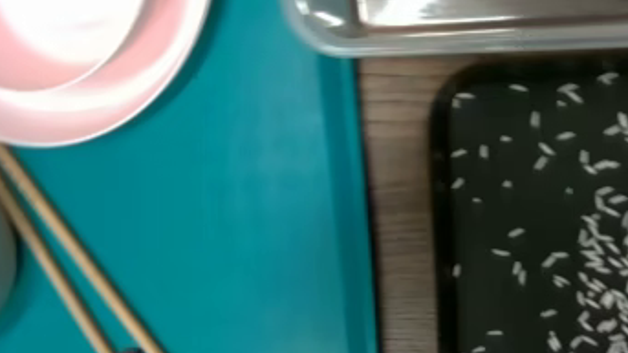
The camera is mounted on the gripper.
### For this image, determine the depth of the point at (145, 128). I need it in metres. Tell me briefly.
0.299 m or so.

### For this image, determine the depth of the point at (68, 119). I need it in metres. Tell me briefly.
0.293 m or so.

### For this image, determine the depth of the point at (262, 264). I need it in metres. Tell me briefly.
0.301 m or so.

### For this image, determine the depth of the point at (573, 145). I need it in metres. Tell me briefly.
0.263 m or so.

